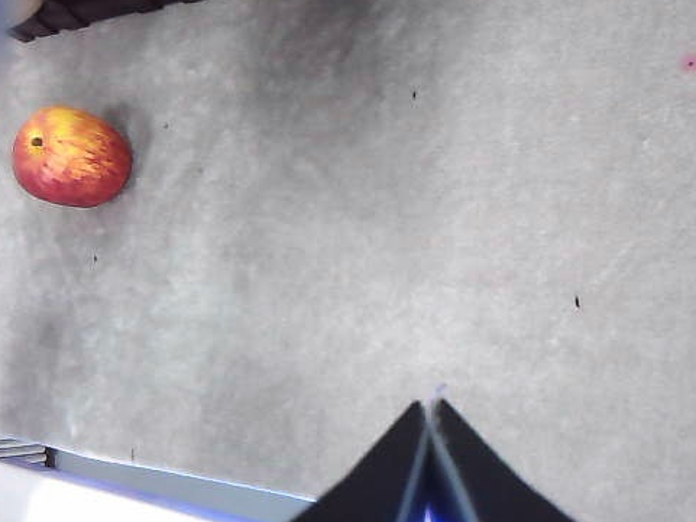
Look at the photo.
lateral offset of the apple from the gripper fingers?
=> left by 254 mm
How far does the hand need to go straight ahead to be even with the apple?
=> 353 mm
